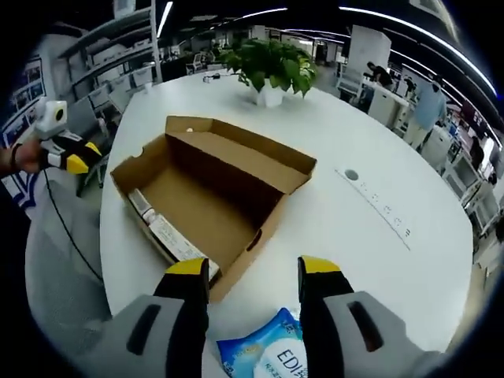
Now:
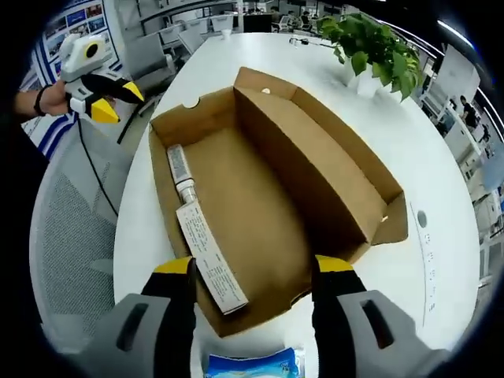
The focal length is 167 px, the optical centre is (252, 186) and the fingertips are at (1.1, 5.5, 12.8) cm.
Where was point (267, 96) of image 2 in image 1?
[192, 134]
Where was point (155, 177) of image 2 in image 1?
[127, 209]
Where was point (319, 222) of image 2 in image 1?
[254, 204]
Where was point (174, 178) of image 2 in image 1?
[139, 211]
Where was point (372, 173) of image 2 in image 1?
[290, 160]
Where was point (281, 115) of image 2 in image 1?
[204, 143]
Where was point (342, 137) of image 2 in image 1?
[259, 145]
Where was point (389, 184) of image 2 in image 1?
[303, 160]
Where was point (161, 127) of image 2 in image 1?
[118, 178]
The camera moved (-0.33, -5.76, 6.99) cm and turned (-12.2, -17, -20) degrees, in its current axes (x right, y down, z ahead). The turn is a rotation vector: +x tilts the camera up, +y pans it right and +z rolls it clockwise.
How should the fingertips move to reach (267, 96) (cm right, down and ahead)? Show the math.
In image 1: (192, 134)
Lens distortion: too large to triangulate
Depth ~ 27.1 cm
Right of the camera ~ 2.7 cm
Down from the camera ~ -16.4 cm
Offset = (right, down, depth) - fingertips = (2.7, -16.4, 27.1) - (1.1, 5.5, 12.8) = (1.6, -21.9, 14.3) cm
Would the fingertips close on that exact spot? no
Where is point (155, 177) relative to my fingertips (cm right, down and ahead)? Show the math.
In image 1: (127, 209)
Lens distortion: too large to triangulate
Depth ~ 15.8 cm
Right of the camera ~ -10.5 cm
Down from the camera ~ -1.0 cm
Offset = (right, down, depth) - fingertips = (-10.5, -1.0, 15.8) - (1.1, 5.5, 12.8) = (-11.6, -6.5, 3.0) cm
Would the fingertips close on that exact spot? no
